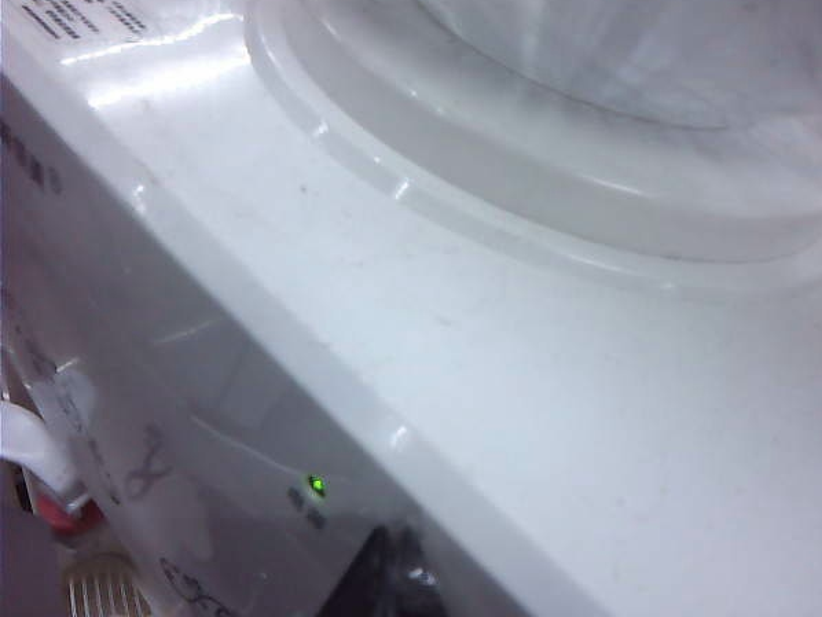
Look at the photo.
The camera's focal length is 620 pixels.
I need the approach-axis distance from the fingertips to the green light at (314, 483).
Close to 0.7 inches.
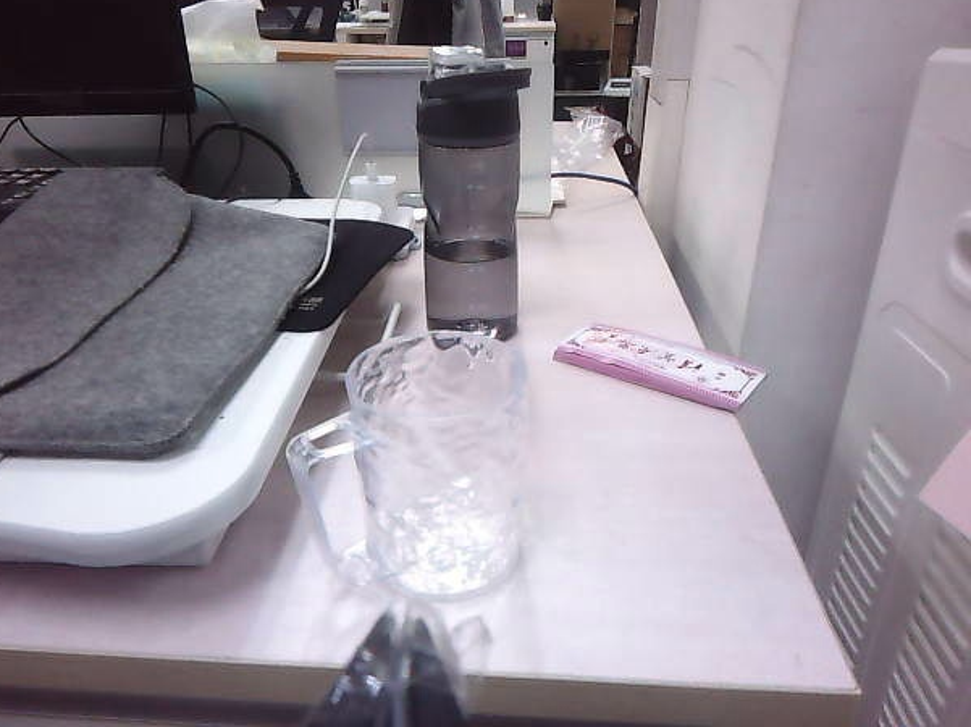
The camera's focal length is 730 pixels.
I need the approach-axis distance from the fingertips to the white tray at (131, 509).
Close to 6.3 inches.
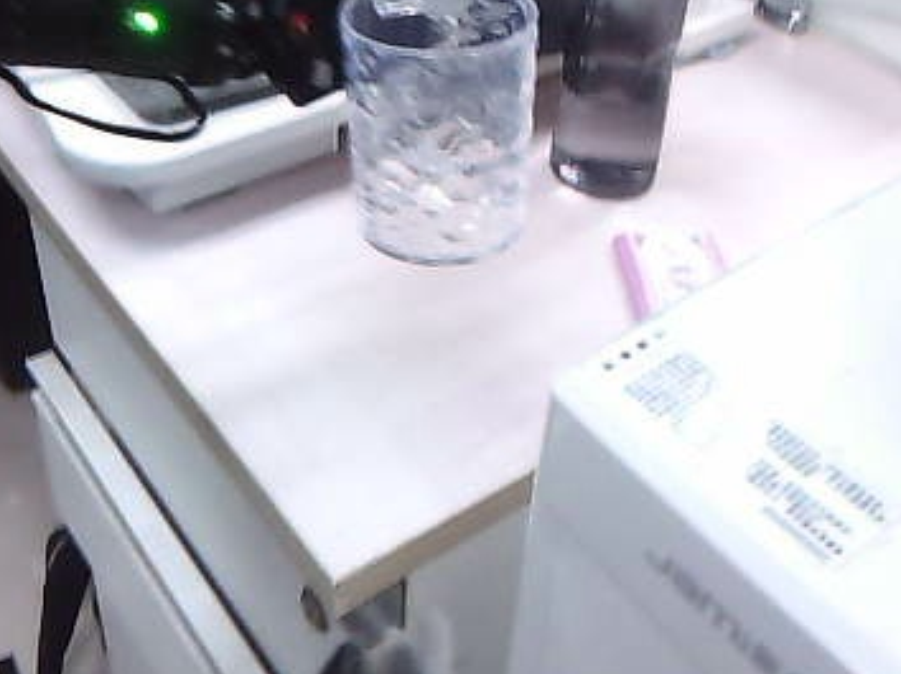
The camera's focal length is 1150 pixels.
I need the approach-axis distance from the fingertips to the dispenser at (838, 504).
Close to 5.3 inches.
